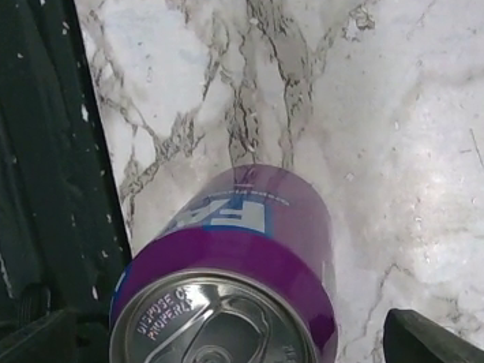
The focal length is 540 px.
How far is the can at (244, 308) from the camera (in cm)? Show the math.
Actual size ≈ 5.8 cm
Edges: (111, 308), (331, 308)
Size in pixels = 331 − 111 = 220 px
Depth = focal length × actual size / size in pixels = 540 × 5.8 / 220 = 14.2 cm
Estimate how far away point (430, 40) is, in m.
0.21
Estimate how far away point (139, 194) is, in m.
0.24
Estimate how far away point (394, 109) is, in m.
0.22
